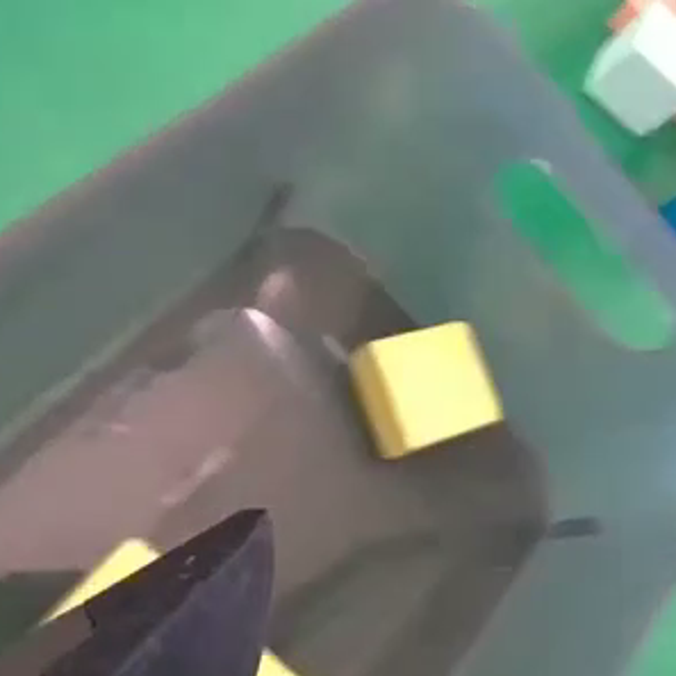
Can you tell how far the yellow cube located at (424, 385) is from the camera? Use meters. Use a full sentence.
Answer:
The yellow cube located at (424, 385) lies at roughly 0.198 m from the camera.
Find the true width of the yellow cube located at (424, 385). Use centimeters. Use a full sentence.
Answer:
The real width of the yellow cube located at (424, 385) is roughly 3.6 cm.
